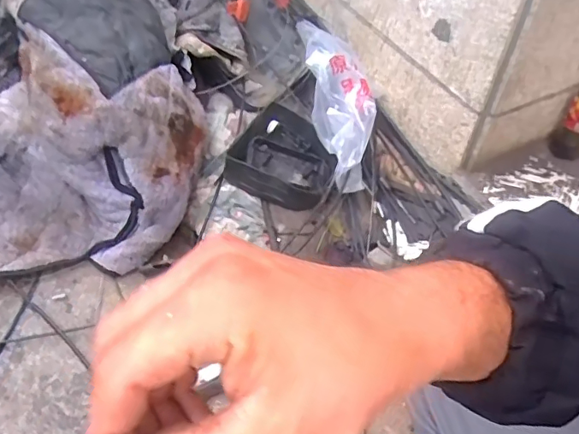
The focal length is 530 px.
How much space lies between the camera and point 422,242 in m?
1.001

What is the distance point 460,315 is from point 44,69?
97.9 cm

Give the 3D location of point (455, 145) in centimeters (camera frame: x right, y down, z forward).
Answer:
(33.3, -14.3, 105.8)

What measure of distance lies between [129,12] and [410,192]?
2.134ft

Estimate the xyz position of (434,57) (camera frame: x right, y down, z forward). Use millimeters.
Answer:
(286, -313, 1035)

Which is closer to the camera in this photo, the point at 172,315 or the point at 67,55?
the point at 172,315

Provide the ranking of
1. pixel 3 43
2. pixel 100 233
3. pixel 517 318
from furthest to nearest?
pixel 3 43, pixel 100 233, pixel 517 318

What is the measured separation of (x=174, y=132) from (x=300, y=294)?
0.828 meters

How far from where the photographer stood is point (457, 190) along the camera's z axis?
106.3 centimetres

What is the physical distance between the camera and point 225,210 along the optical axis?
1.035 meters

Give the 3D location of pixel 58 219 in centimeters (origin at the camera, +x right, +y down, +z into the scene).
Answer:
(-45.3, 0.4, 103.3)

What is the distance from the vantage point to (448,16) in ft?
3.176

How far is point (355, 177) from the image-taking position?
1.041 m

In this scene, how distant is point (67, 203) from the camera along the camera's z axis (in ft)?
3.405

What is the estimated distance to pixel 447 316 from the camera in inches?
8.43

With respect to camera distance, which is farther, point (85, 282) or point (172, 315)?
point (85, 282)

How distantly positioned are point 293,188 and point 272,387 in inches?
33.23

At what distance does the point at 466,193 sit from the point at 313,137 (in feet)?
1.103

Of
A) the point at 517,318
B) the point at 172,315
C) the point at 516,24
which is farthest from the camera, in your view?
the point at 516,24

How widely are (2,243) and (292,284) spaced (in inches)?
39.62

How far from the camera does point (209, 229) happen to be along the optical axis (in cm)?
102.1

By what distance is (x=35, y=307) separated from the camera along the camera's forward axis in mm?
938

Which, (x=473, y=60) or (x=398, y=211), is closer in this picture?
(x=473, y=60)
